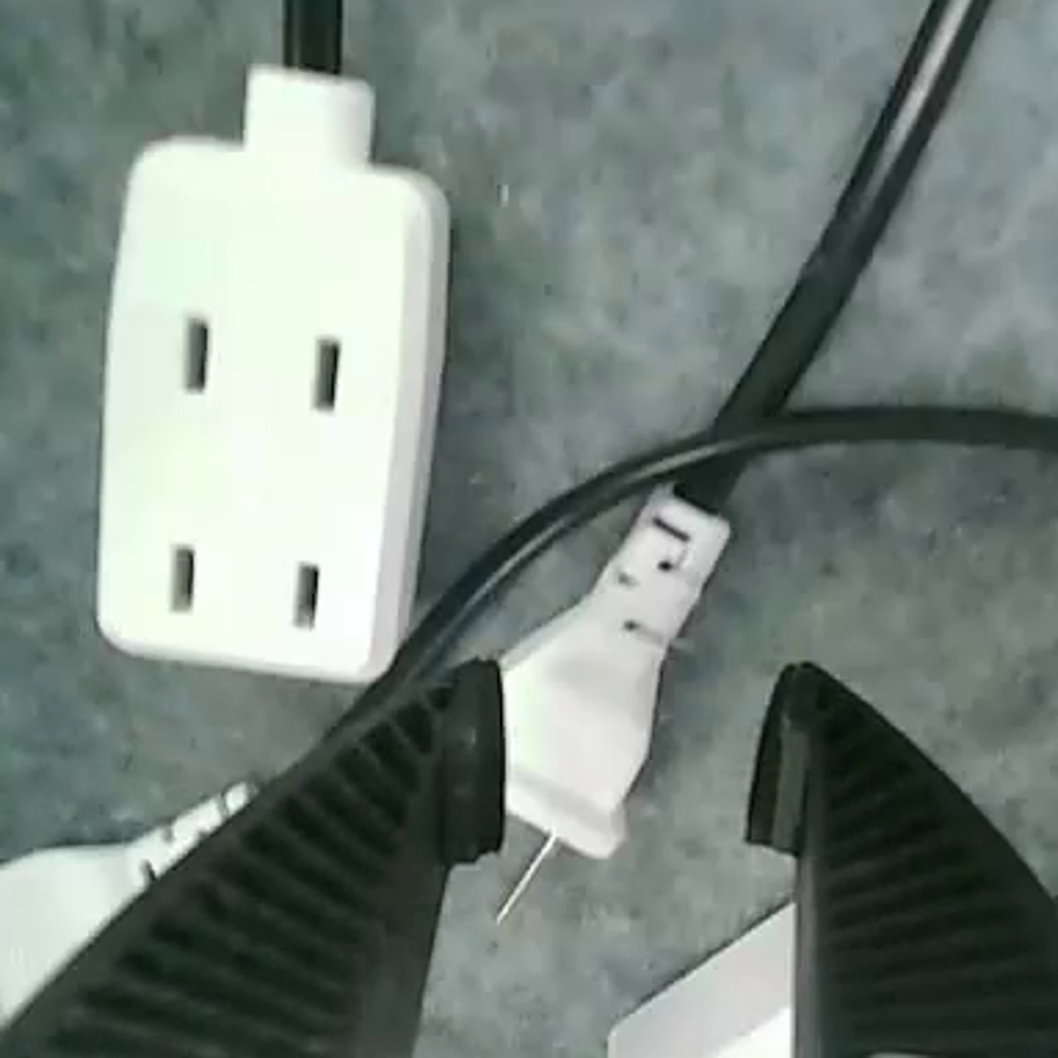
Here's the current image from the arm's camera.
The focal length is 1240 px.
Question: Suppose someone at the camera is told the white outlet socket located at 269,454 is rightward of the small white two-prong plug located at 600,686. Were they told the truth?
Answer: No.

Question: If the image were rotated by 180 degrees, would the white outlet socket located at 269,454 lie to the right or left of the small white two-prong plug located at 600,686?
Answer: Right.

